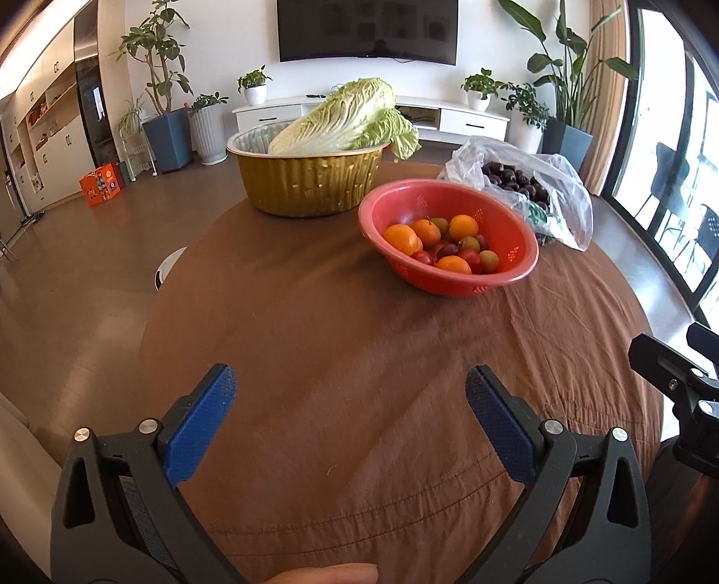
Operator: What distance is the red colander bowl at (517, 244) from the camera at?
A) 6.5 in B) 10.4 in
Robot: B
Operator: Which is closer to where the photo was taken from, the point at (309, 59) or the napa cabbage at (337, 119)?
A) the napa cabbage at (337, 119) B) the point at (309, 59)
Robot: A
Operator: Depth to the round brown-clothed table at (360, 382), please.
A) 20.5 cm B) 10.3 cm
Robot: A
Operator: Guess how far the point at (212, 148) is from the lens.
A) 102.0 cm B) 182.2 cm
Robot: B
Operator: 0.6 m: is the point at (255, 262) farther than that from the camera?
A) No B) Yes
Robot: A
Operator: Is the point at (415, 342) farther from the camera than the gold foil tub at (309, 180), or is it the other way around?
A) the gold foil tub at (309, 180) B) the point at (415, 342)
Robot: A
